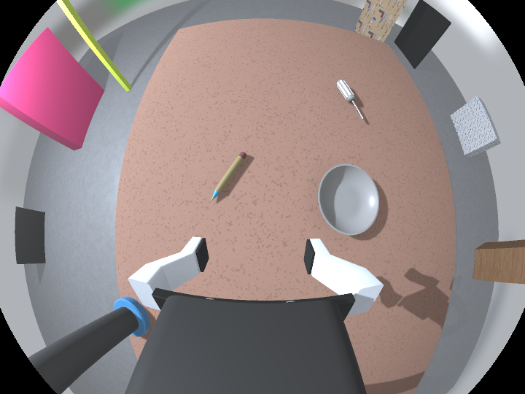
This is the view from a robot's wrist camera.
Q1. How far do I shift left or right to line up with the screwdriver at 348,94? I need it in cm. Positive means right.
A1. 19.2

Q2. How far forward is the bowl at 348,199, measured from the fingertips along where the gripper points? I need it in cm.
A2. 16.6

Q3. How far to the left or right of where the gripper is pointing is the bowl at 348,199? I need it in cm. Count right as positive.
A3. 15.4

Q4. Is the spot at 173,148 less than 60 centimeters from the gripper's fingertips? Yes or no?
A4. yes

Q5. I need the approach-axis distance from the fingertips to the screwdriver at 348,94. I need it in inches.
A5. 10.6

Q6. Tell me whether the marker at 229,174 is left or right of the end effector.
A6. left

